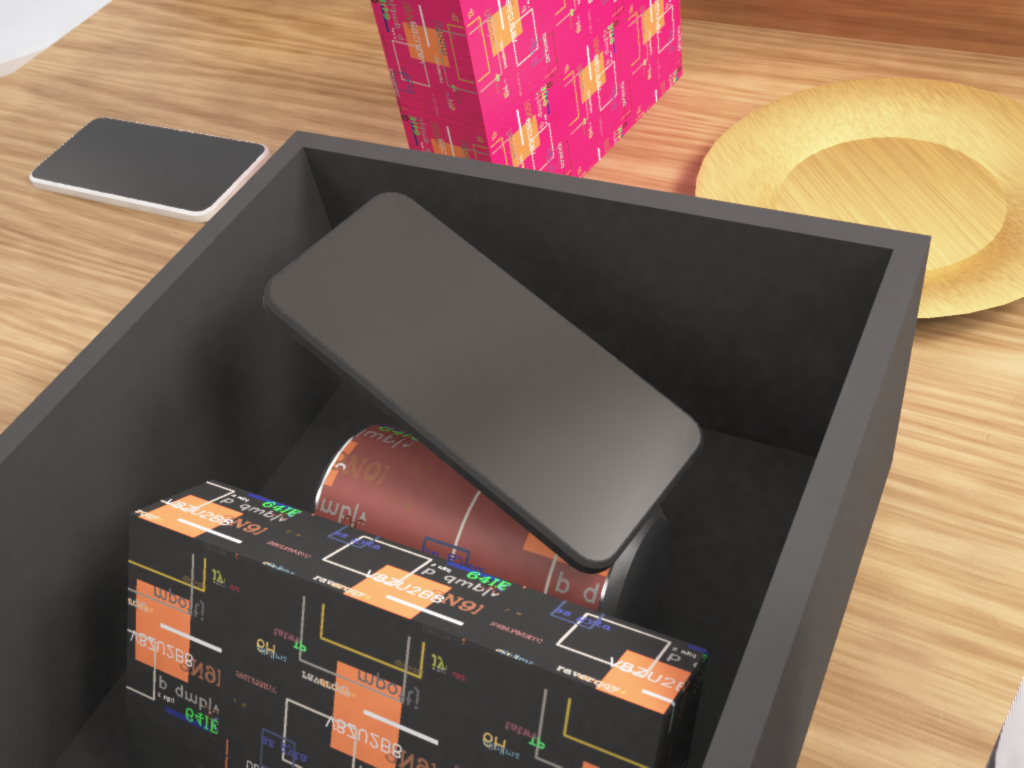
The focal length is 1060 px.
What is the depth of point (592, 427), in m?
0.36
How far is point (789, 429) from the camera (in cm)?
43.5
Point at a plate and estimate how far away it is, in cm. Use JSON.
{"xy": [893, 175], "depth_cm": 55.3}
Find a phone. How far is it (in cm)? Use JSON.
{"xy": [487, 378], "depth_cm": 35.7}
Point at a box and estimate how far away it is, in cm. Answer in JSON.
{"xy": [375, 654], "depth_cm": 30.7}
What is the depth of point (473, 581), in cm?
32.4
